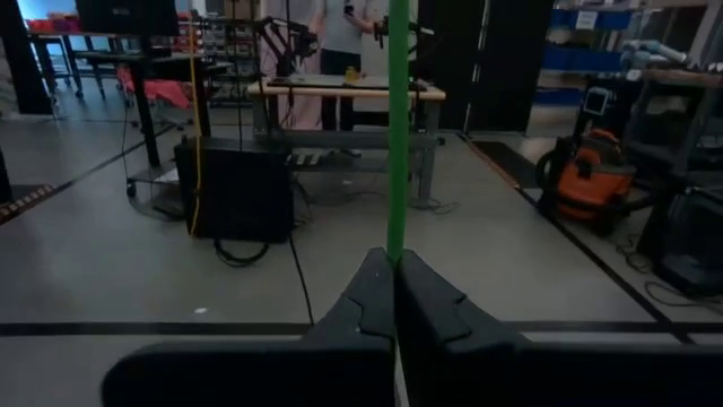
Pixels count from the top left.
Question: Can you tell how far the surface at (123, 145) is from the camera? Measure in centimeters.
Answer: Somewhere near 363 cm.

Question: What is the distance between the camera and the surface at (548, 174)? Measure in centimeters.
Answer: About 272 cm from the camera.

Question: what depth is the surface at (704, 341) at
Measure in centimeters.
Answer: 162 cm from the camera.

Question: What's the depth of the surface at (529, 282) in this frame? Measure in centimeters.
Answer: About 195 cm from the camera.

